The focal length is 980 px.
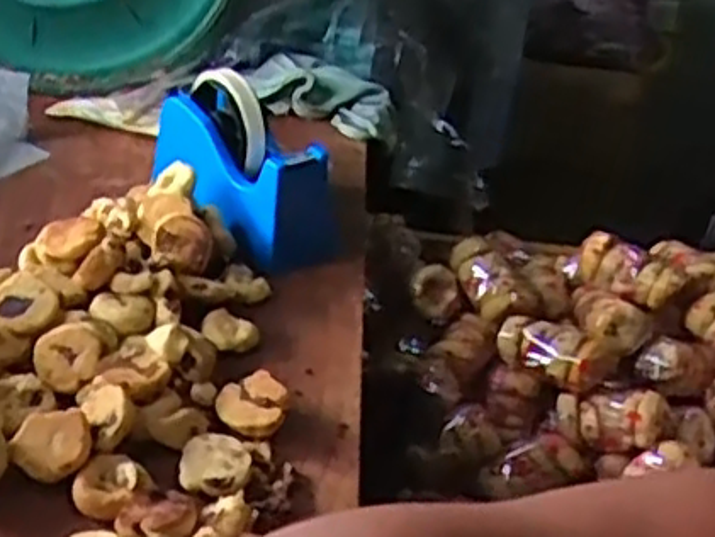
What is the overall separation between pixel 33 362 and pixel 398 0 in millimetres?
538

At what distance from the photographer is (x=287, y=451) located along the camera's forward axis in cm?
55.7

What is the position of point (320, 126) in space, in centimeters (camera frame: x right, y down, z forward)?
(-3.3, -12.5, 86.9)

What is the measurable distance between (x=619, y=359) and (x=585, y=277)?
8.7cm

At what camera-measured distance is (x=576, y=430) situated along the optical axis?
0.71m

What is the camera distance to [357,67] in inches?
35.88

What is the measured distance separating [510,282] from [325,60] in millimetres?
290

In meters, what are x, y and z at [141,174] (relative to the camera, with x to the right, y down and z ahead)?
(-0.176, -0.077, 0.794)

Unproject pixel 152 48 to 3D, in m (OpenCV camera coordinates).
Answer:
(-0.177, -0.190, 0.842)

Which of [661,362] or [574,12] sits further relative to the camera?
[574,12]

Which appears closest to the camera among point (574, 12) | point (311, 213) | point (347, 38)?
point (311, 213)

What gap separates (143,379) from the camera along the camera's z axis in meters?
0.55

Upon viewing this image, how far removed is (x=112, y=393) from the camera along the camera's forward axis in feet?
1.76

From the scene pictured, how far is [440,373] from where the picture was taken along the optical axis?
715 millimetres

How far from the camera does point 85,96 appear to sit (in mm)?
876

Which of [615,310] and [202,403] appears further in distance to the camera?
[615,310]

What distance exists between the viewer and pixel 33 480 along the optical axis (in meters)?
0.51

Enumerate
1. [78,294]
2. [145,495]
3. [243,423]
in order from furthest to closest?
[78,294] > [243,423] > [145,495]

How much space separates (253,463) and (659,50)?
1.36m

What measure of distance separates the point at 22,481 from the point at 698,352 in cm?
49.4

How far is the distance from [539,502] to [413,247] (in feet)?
1.79

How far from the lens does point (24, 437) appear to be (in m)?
0.51

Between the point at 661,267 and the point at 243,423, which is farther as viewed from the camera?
the point at 661,267
